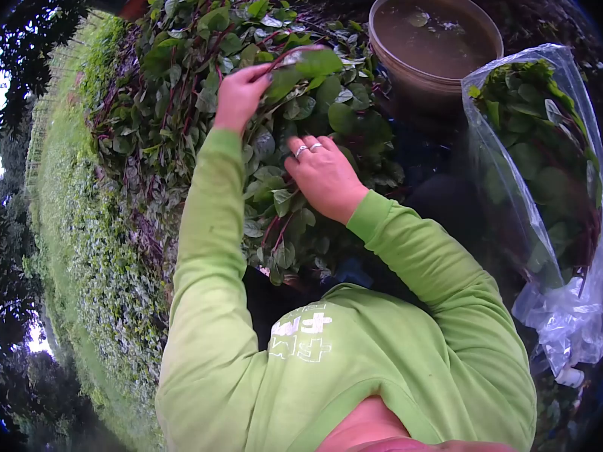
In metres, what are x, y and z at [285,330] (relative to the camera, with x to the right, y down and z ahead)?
(-0.020, 0.139, 0.284)

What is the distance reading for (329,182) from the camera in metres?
0.32

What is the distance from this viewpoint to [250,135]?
481 millimetres

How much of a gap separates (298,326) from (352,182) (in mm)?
211

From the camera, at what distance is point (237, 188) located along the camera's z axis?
0.34m

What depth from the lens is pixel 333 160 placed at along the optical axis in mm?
324

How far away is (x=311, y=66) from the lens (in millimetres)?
340

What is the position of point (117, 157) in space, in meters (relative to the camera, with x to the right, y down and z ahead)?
(-0.737, -0.274, 0.681)

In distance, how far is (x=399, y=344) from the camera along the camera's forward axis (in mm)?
215

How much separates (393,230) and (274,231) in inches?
8.60

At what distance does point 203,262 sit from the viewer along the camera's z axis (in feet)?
0.98

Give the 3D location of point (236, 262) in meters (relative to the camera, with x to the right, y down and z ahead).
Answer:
(-0.101, 0.057, 0.348)

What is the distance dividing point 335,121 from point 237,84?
215 mm

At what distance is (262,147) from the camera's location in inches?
19.02

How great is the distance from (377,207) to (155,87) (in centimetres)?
71.3

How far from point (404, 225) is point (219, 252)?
0.26m

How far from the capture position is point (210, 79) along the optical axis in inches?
16.10
